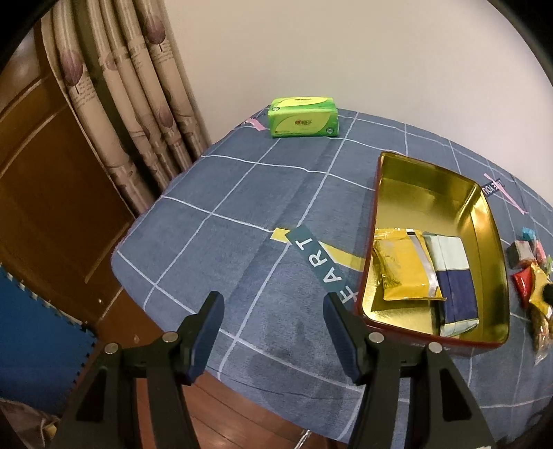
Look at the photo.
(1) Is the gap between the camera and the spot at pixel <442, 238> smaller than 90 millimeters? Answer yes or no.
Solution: no
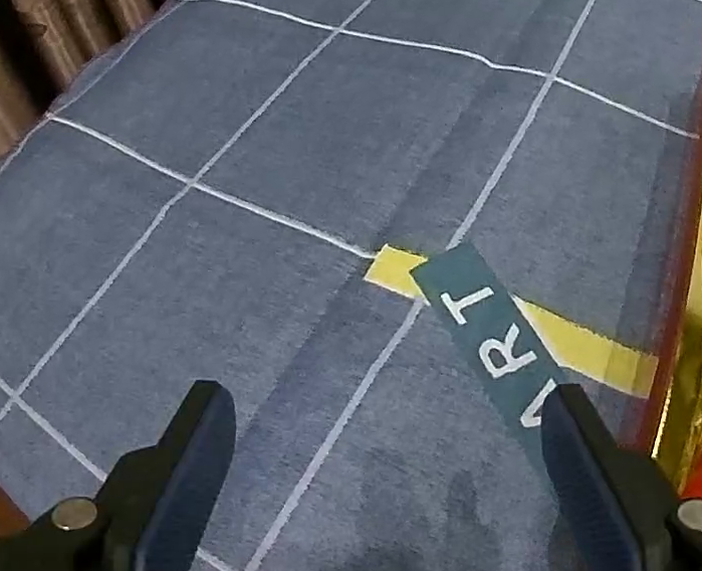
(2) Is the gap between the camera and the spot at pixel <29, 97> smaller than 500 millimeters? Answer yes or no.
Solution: no
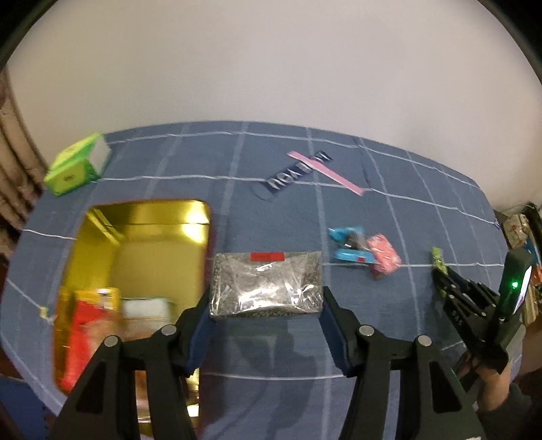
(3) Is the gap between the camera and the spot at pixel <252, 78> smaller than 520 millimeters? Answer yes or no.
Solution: yes
